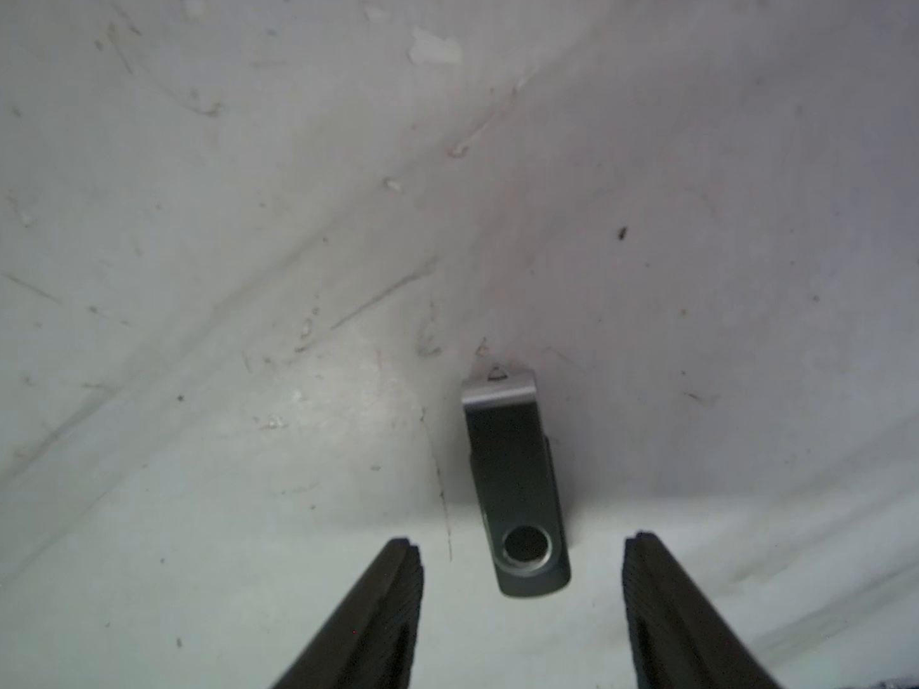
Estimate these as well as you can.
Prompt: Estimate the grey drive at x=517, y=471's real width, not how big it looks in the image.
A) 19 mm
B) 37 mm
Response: A) 19 mm

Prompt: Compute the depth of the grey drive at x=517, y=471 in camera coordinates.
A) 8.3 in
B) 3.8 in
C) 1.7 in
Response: B) 3.8 in

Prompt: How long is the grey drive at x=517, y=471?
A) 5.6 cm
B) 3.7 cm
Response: A) 5.6 cm

